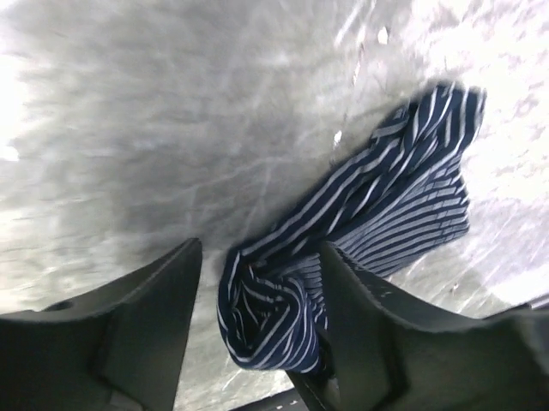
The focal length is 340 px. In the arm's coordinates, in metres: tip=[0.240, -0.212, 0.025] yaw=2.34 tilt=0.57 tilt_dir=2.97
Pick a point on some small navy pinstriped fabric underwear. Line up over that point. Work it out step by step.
Small navy pinstriped fabric underwear: pixel (393, 203)
Where the gripper would land: (246, 229)
Error right in the picture: about 0.076 m
Error up in the picture: about 0.003 m
Picture right, in the arm's axes = (cos(yaw), sin(yaw)) = (cos(2.34), sin(2.34)) = (-0.696, 0.718)
Picture up, in the arm's axes = (-sin(yaw), cos(yaw)) = (-0.718, -0.696)
Move = error right * picture right + error up * picture up = 0.076 * (-0.696, 0.718) + 0.003 * (-0.718, -0.696) = (-0.055, 0.052) m
Goal = tip + move = (0.240, -0.212) + (-0.055, 0.052) = (0.185, -0.160) m
Distance to move = sqrt((-0.055)^2 + 0.052^2) = 0.076 m
Lined up to begin with (within 0.02 m)? 0.076 >= 0.02, so no
